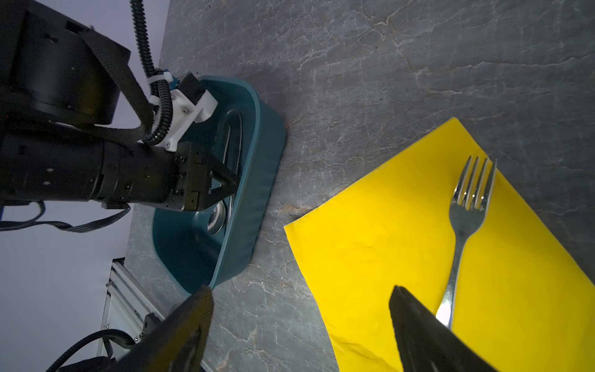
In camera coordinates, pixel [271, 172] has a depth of 25.8 centimeters.
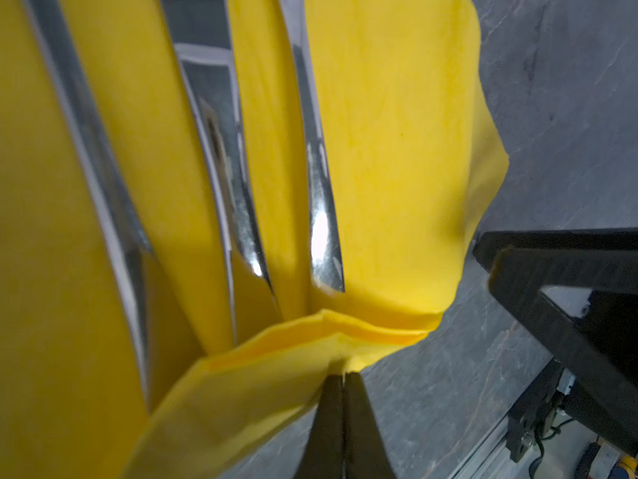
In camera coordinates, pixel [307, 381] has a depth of 8.4 centimeters.
